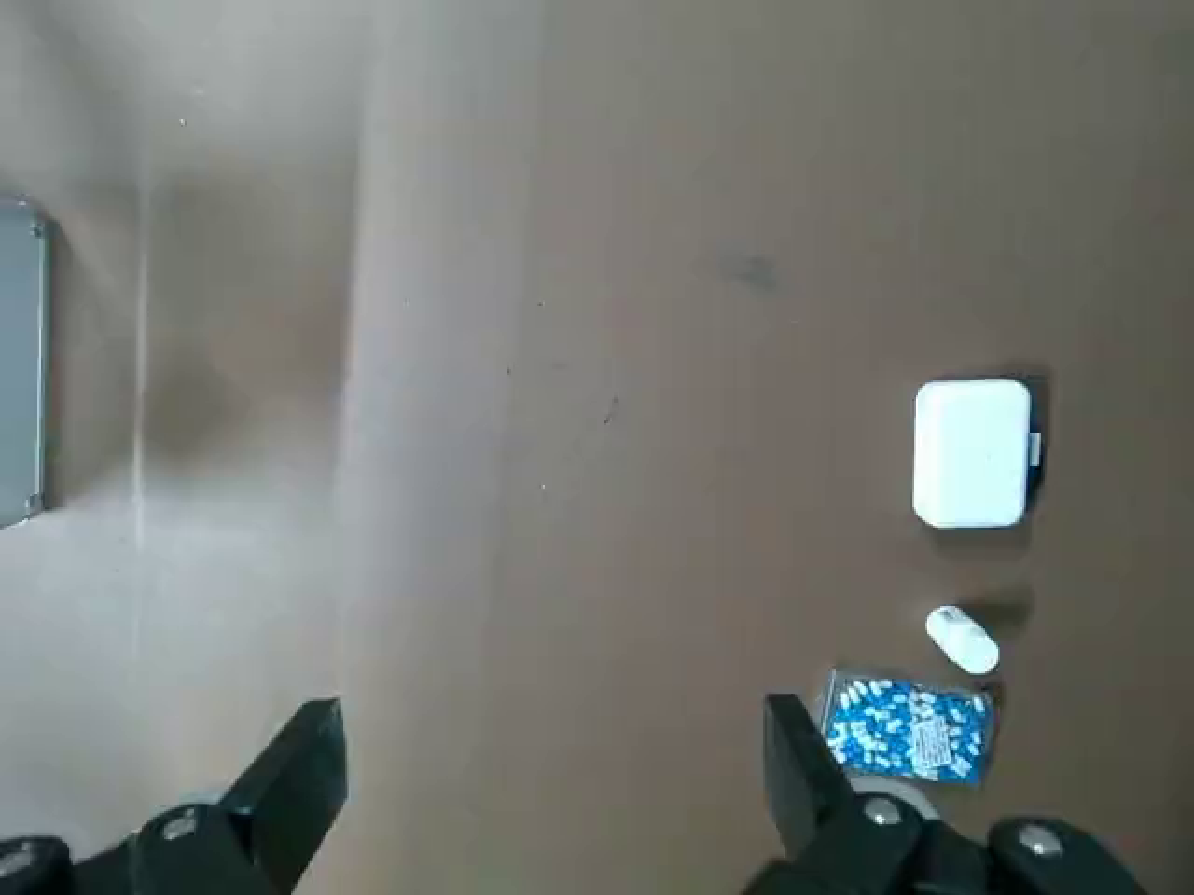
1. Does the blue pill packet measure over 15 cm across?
Nope
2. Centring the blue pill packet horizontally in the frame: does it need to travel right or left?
Left
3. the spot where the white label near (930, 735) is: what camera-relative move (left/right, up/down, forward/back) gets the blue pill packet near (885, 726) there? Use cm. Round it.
Right by 4 cm, down by 1 cm and back by 0 cm
